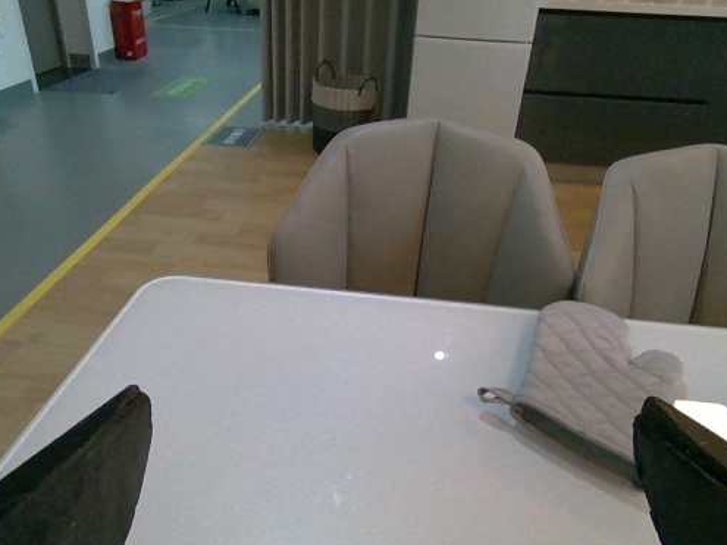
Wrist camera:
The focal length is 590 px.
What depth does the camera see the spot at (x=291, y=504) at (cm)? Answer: 49.3 cm
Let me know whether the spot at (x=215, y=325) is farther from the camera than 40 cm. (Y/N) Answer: Y
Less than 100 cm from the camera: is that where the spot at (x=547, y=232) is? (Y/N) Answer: Y
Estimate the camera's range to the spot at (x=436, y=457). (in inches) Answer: 21.7 in
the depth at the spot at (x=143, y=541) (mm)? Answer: 452 mm
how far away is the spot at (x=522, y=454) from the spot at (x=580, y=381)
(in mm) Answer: 112 mm
